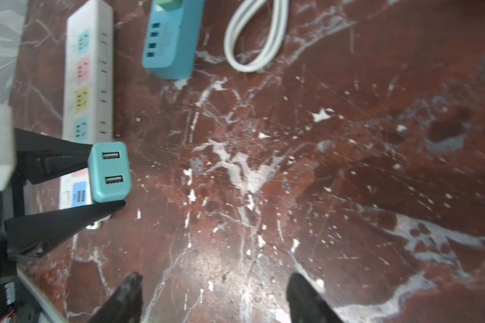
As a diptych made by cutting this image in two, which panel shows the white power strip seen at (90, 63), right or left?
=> left
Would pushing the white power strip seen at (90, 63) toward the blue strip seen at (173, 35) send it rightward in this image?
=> yes
